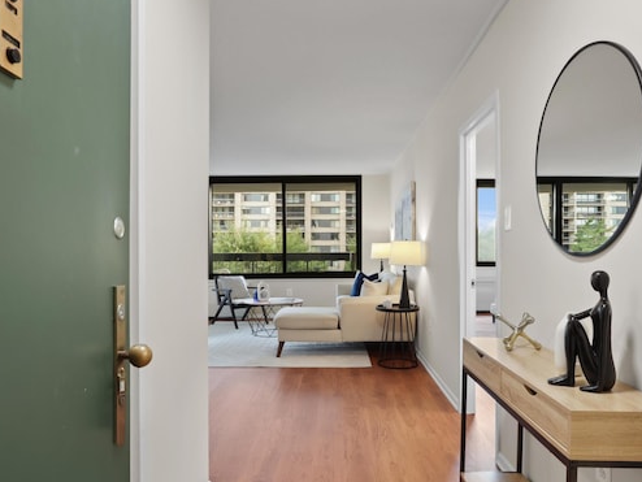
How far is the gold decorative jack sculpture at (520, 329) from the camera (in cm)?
215.6
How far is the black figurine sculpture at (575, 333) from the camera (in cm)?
149.7
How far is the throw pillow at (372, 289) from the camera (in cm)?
604.7
